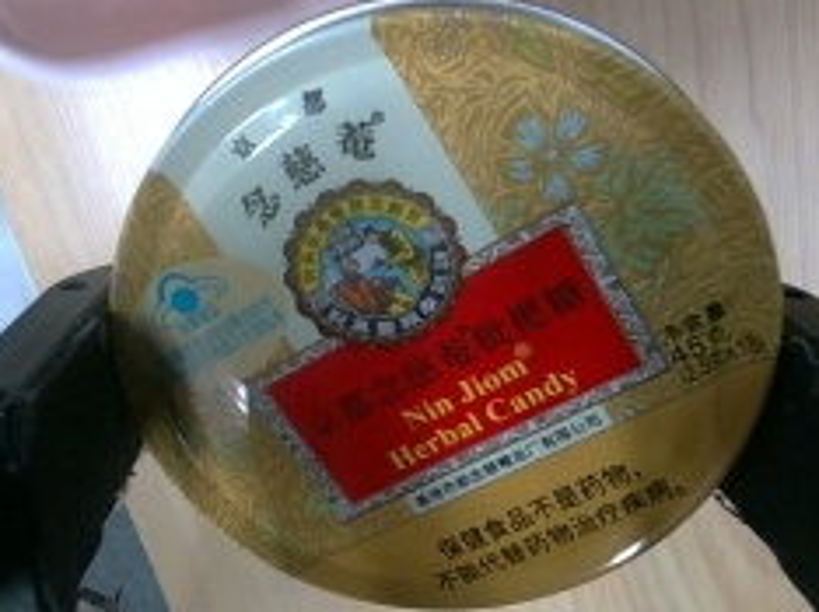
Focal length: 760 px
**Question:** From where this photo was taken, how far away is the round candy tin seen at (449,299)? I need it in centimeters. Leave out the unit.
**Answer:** 7.7

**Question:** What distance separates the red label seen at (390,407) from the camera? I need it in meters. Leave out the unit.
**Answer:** 0.081

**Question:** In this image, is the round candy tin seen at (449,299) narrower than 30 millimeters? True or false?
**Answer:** False.

